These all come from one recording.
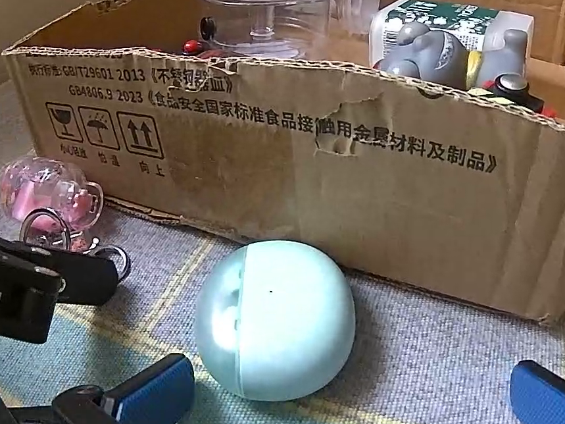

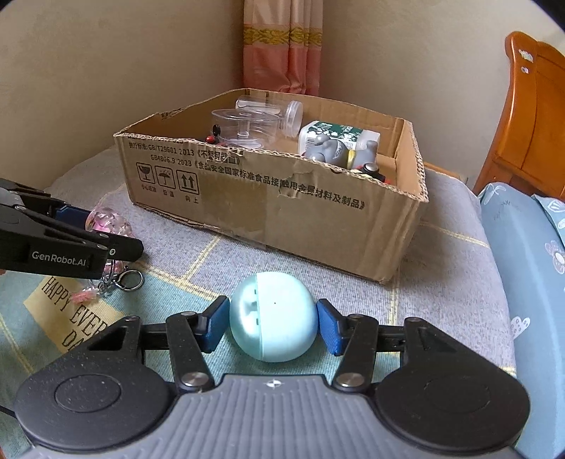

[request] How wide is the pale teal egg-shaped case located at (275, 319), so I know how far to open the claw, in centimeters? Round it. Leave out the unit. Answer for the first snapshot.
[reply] 5
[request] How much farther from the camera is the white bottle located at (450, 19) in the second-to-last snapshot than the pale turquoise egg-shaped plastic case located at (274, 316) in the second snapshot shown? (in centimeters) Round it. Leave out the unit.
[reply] 11
